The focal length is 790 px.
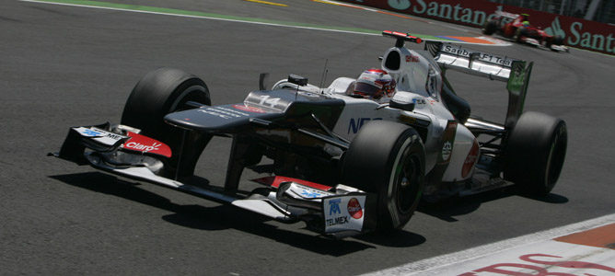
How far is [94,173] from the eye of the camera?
21.7ft

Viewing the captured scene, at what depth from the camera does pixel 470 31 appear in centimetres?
3331

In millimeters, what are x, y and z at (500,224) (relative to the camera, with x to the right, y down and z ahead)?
(1751, 790, 7172)

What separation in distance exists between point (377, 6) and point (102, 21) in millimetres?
20771

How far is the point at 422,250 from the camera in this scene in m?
5.89

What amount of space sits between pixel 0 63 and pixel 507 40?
2421 cm

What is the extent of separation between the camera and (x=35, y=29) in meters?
14.8

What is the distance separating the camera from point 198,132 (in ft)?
18.8

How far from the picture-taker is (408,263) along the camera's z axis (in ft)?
17.9

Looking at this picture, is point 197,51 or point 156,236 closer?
point 156,236

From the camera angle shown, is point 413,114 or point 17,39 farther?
point 17,39

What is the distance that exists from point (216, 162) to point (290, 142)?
5.71 feet

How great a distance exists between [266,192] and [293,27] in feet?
56.0

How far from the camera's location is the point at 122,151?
6.33 m

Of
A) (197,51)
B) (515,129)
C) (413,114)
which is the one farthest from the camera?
(197,51)

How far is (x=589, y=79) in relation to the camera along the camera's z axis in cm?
2316

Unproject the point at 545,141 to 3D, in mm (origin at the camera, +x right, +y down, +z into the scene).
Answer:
(2537, 34, 8422)

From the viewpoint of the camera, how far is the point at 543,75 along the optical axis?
22188 millimetres

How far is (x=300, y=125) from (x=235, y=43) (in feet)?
38.4

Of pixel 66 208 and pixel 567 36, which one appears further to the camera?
pixel 567 36

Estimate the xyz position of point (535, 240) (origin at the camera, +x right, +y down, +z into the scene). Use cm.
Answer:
(192, 87, 667)

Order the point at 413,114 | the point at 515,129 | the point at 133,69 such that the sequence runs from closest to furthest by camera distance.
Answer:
the point at 413,114 → the point at 515,129 → the point at 133,69

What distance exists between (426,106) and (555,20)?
2967cm
